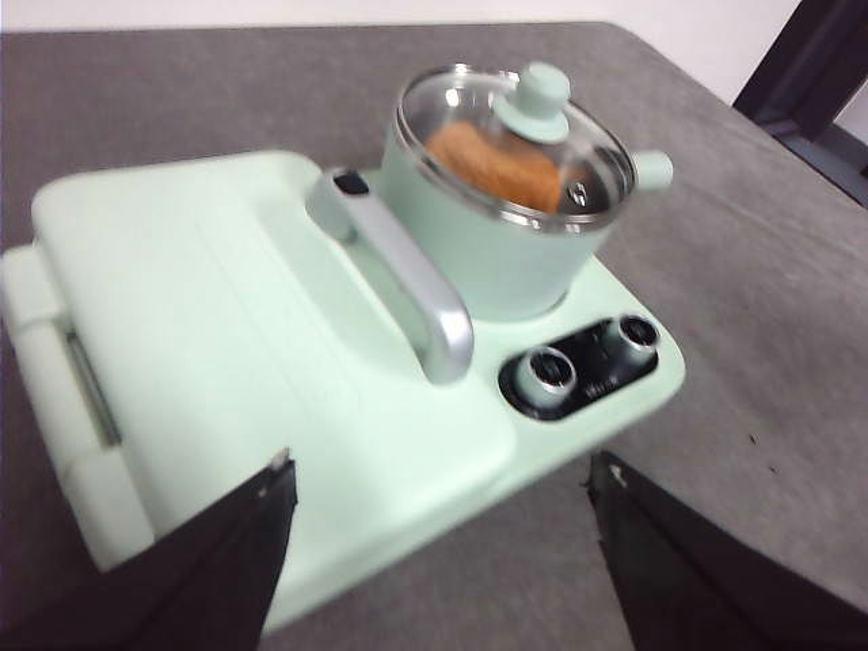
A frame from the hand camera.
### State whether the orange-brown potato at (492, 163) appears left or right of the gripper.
right

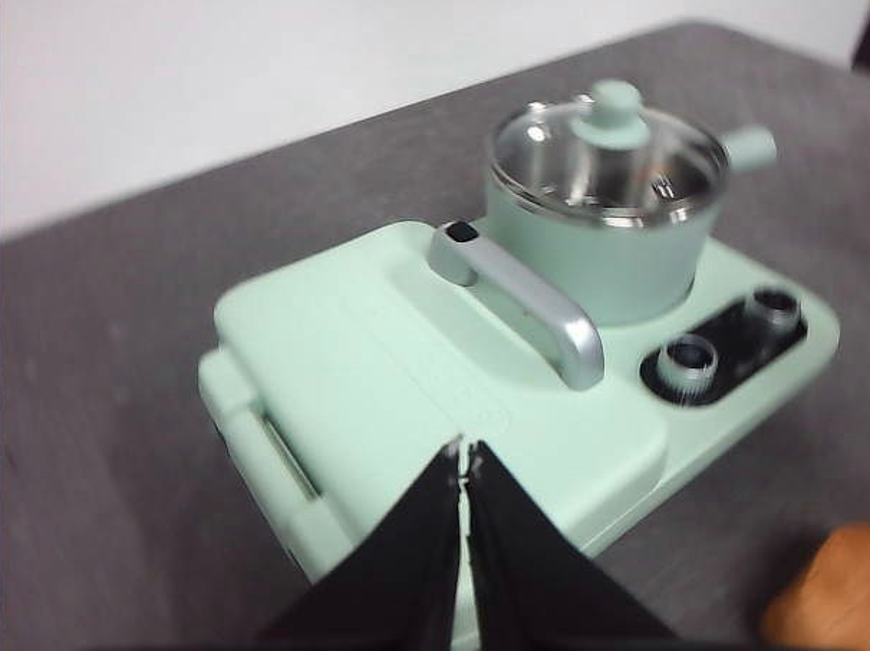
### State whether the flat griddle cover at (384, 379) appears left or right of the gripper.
left

